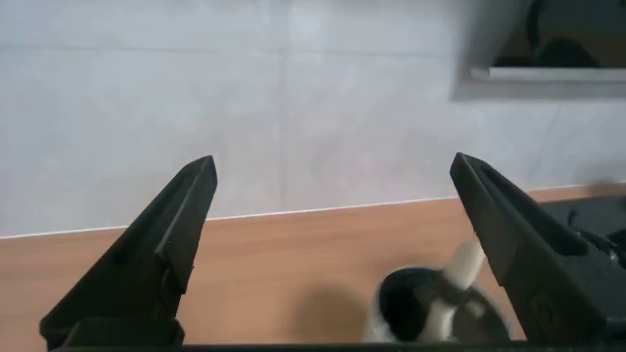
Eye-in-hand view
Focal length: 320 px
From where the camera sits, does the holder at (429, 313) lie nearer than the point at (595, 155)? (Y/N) Y.
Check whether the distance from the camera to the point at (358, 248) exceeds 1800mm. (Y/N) N.
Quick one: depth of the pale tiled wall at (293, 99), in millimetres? It's about 724mm away.
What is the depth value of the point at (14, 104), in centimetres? 58.9cm from the camera.
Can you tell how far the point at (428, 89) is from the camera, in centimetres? Looks like 80.3cm.
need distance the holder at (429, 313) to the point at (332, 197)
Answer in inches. That's roughly 21.4in.
